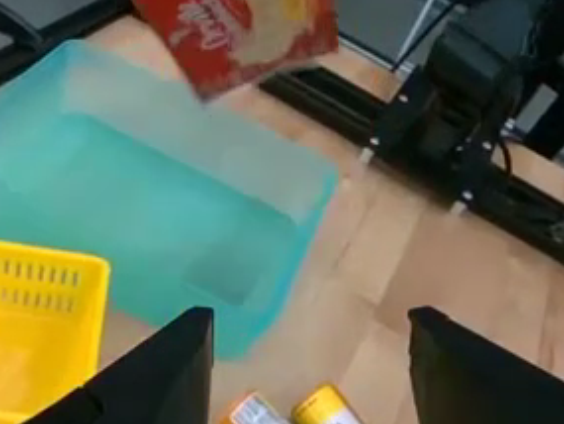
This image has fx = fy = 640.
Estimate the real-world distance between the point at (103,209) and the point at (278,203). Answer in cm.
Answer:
Approx. 15.7 cm.
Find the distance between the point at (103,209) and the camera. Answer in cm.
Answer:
Approx. 50.4 cm.
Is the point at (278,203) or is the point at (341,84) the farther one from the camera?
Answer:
The point at (341,84).
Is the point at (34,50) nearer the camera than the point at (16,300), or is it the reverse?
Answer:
The point at (16,300).
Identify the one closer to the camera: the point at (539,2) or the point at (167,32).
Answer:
The point at (167,32).
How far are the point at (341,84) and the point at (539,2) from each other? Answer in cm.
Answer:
Approx. 22.3 cm.
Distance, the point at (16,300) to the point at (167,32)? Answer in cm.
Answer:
Approx. 19.6 cm.
